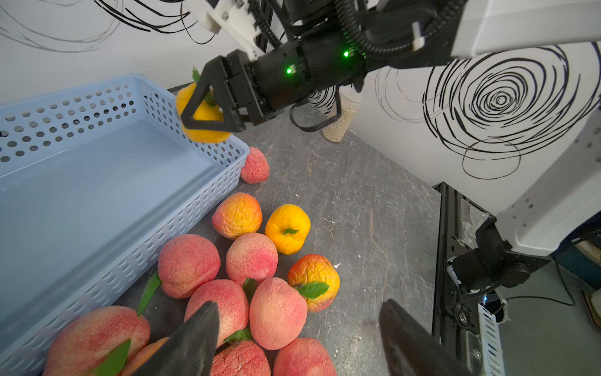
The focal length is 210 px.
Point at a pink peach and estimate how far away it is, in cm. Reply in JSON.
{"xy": [251, 259], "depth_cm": 26.1}
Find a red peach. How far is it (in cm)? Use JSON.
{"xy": [188, 257], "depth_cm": 24.1}
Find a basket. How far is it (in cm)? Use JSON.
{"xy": [109, 184], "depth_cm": 32.3}
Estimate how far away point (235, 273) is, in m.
0.262
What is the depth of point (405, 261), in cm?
43.1
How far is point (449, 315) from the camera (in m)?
0.382
